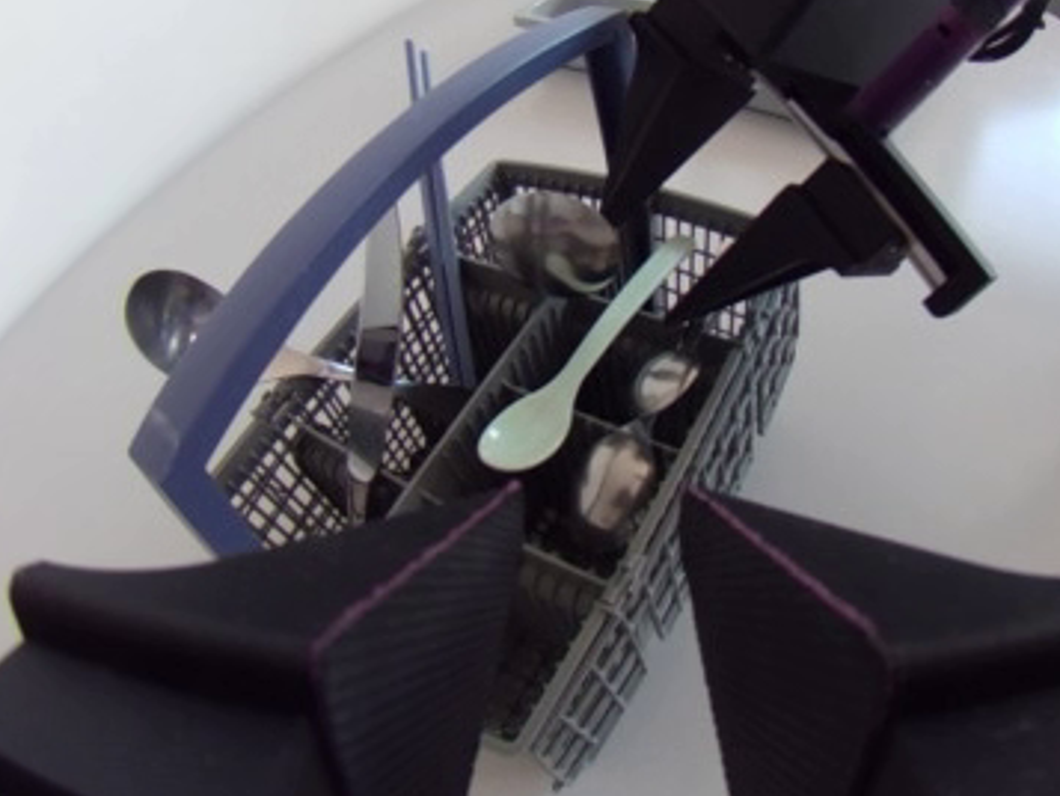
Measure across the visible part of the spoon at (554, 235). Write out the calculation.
True span ≈ 3.7 cm
Edge pixels: (551, 287), (558, 195)
Span in the image = √((558 - 551)² + (287 - 195)²) = 92 px
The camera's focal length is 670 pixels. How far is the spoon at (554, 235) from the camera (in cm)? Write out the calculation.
Depth = focal length × true span / span in the image = 670 × 3.7 / 92 = 26.9 cm
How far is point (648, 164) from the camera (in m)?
0.235
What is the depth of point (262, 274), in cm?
13.5
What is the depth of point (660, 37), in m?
0.209
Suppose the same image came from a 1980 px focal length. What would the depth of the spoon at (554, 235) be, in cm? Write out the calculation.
Depth = focal length × true span / span in the image = 1980 × 3.7 / 92 = 79.6 cm
